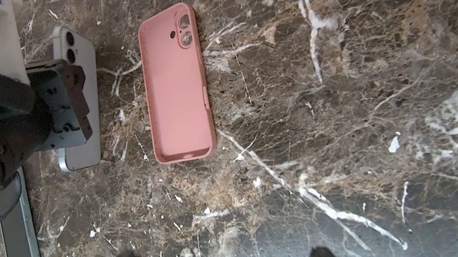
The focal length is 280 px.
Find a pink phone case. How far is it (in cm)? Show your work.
Location: (181, 124)
Edges: (162, 11), (187, 159)
Apparent size = sqrt((187 - 162)^2 + (159 - 11)^2) = 150 px
Real size ≈ 15.2 cm
Distance = focal length * real size / apparent size = 280 * 15.2 / 150 = 28.4 cm
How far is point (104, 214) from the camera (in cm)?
34.6
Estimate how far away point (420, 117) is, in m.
0.20
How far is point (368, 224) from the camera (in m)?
0.21
